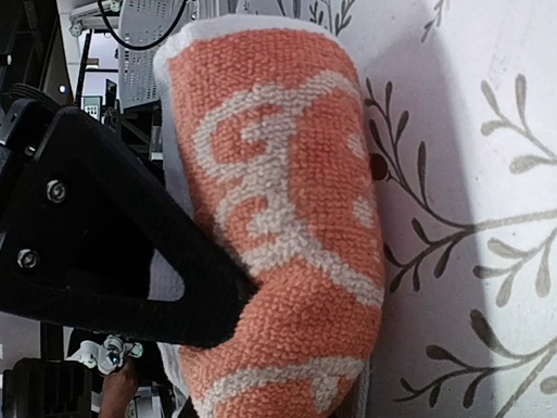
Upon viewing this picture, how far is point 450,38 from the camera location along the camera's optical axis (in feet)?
0.224

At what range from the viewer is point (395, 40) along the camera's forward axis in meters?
0.085

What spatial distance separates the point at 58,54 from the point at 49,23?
47.6cm

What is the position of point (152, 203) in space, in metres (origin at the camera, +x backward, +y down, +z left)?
(-0.084, -0.001, 0.030)

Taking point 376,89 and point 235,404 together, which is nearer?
point 235,404

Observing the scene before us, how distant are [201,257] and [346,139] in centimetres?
3.9

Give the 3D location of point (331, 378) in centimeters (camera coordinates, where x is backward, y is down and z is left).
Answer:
(-6.4, 3.1, -1.0)

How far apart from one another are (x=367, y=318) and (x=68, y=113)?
0.307ft

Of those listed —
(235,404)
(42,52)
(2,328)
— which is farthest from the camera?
(42,52)

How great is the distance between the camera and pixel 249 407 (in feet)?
0.197

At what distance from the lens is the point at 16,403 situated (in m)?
0.099

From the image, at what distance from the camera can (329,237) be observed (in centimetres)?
6.8

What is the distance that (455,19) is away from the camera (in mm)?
66

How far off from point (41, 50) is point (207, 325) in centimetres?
506.0

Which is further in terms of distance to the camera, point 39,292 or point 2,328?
point 2,328

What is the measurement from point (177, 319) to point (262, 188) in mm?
35

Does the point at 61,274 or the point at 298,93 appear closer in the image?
the point at 298,93

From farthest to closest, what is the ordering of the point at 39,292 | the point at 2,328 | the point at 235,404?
1. the point at 2,328
2. the point at 39,292
3. the point at 235,404

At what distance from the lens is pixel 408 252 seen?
0.276 feet

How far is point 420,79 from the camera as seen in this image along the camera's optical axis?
0.256 feet

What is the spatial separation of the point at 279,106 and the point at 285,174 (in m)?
0.013

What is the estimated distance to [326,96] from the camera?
72 mm

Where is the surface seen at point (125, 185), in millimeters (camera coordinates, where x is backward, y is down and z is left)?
(-86, -6, 38)
